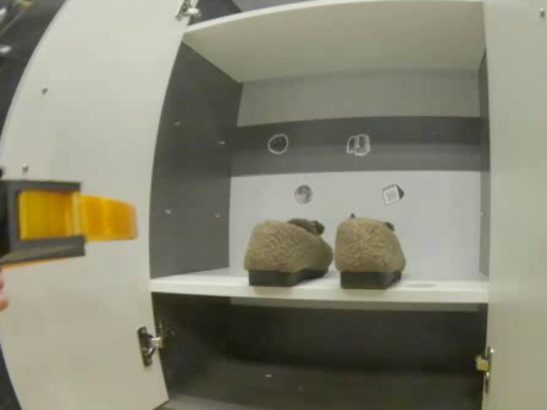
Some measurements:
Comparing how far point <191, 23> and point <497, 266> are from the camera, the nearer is point <497, 266>.
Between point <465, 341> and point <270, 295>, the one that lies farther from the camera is point <465, 341>.
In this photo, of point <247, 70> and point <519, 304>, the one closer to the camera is point <519, 304>.
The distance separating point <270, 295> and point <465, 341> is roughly 394 mm.
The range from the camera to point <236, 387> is 574 mm.
